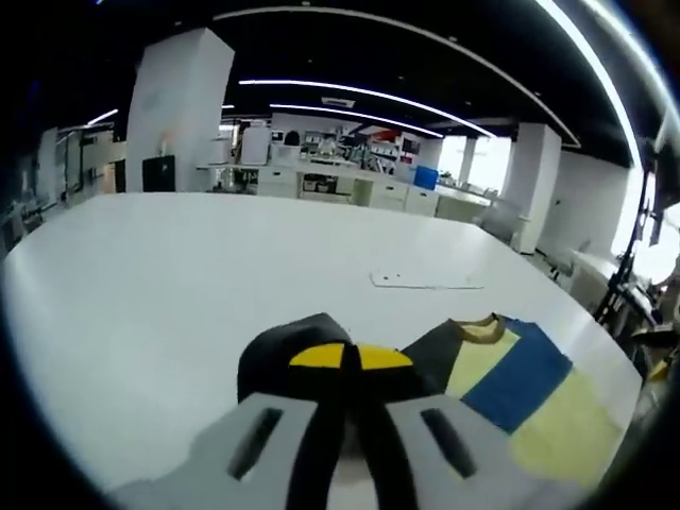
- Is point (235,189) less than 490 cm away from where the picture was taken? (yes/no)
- Yes
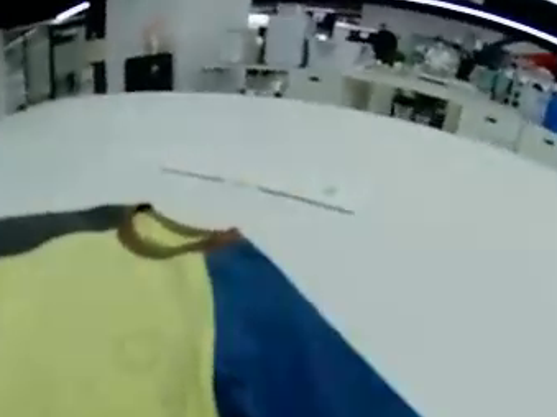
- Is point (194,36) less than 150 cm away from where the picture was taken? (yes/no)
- No
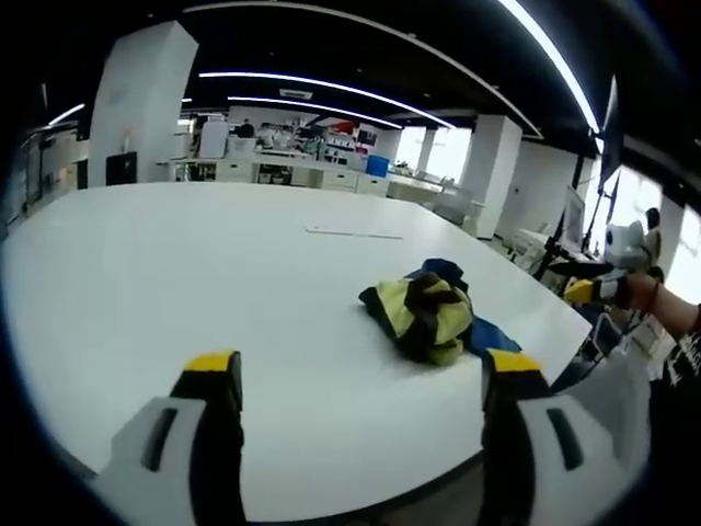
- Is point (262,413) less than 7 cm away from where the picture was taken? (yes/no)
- No
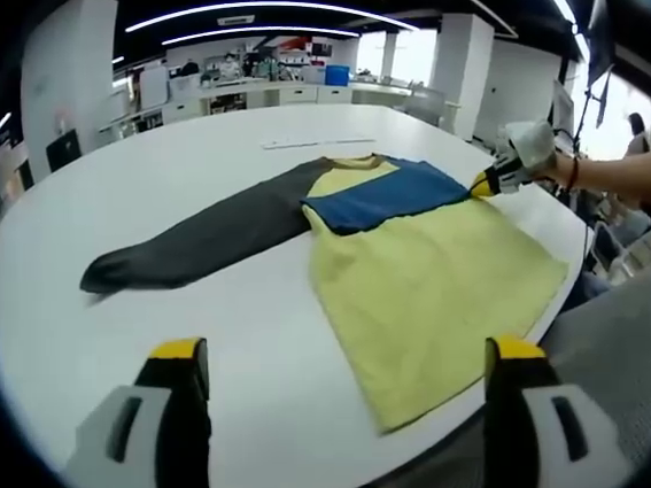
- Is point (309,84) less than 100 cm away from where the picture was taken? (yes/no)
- No
